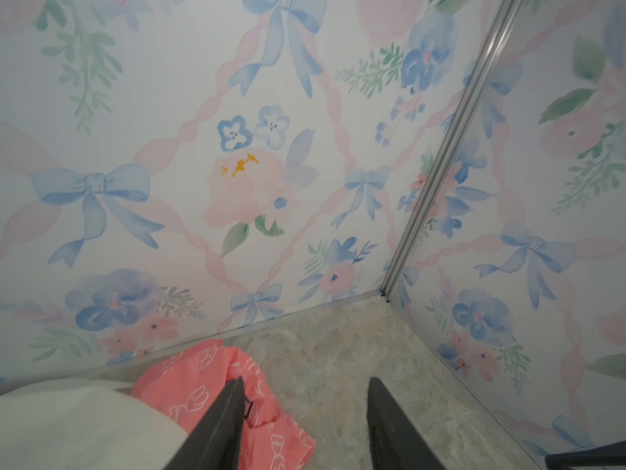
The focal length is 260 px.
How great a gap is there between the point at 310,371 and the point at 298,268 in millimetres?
241

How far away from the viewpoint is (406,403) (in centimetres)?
62.1

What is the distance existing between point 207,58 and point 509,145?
67.1cm

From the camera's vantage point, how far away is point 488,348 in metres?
0.715

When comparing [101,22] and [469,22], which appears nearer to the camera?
[101,22]

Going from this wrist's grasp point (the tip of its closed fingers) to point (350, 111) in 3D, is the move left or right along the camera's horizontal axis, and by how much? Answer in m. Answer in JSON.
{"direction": "right", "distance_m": 0.082}

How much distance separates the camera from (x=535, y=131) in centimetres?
59.8

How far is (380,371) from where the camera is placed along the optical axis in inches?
26.69

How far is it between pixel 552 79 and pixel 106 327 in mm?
1031

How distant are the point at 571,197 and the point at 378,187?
392 mm

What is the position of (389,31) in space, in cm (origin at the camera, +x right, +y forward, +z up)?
(14.7, 52.0, 36.7)

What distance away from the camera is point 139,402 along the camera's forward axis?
411 mm

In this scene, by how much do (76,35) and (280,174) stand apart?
1.121 ft

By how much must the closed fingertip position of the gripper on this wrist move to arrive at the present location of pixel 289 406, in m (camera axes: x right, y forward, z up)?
(-0.048, 0.460, -0.290)

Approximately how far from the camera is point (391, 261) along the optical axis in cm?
93.5

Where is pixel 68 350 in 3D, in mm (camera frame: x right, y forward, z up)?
(-478, 493, -210)

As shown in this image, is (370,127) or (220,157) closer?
(220,157)

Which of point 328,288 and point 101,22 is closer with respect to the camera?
point 101,22

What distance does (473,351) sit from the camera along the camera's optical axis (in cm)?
74.8

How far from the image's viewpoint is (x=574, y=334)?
0.566m

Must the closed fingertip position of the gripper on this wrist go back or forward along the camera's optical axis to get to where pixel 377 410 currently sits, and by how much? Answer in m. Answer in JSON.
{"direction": "back", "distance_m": 0.018}

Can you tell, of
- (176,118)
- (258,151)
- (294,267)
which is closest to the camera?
(176,118)

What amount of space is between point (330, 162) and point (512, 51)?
18.90 inches

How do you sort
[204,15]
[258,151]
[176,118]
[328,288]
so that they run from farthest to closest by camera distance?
1. [328,288]
2. [258,151]
3. [176,118]
4. [204,15]

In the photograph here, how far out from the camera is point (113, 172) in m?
0.399

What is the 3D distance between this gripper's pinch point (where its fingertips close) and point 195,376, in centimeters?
45.3

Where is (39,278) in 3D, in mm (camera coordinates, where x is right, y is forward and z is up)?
(-448, 413, -66)
